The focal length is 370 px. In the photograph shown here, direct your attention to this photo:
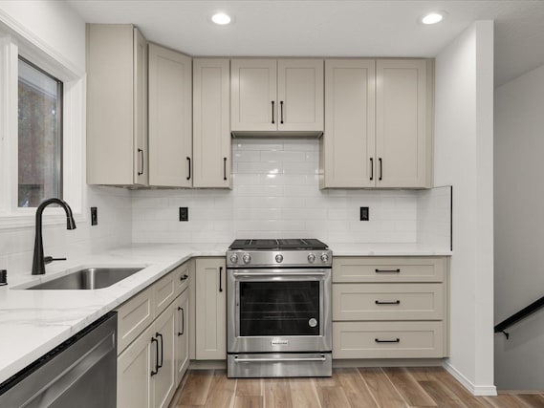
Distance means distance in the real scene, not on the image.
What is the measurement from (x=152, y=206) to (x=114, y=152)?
88 centimetres

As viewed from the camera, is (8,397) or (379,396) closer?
(8,397)

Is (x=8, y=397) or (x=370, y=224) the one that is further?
(x=370, y=224)

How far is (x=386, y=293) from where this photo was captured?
2770 millimetres

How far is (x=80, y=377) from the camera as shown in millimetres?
1100

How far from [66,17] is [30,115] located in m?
0.68

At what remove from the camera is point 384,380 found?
2.63 m

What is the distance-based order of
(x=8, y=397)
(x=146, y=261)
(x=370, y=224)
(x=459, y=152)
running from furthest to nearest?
(x=370, y=224) > (x=459, y=152) > (x=146, y=261) > (x=8, y=397)

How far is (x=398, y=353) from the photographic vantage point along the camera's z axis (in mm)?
2772

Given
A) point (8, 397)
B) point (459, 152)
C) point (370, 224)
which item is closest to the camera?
point (8, 397)

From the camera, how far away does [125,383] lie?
148 centimetres

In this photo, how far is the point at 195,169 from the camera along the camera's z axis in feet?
9.84

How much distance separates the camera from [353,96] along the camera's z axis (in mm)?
3028

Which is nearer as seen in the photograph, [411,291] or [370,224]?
[411,291]

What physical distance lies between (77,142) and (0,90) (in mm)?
699

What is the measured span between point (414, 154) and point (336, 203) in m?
0.78

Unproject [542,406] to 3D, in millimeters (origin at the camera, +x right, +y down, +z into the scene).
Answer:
(1651, 1237, 2279)

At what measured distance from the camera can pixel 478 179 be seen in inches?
95.1

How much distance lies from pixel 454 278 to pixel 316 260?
1.01 meters

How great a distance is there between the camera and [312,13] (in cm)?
236

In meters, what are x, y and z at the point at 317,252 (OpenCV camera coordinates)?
(0.33, 0.35, 2.69)

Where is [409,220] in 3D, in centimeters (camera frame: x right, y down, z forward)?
(126, 15, 340)

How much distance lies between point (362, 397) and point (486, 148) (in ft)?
5.89
